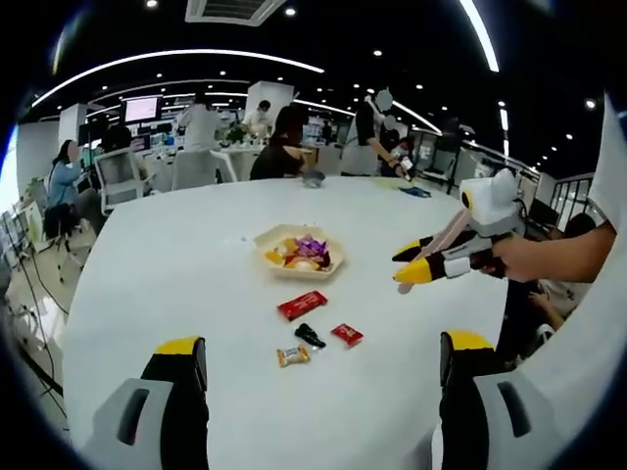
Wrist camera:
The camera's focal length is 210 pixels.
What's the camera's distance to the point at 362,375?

9.3 in

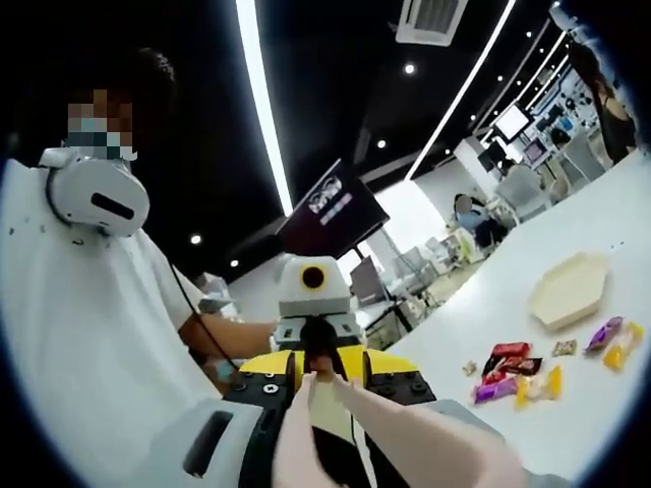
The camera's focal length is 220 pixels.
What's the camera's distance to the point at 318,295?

8.8 in

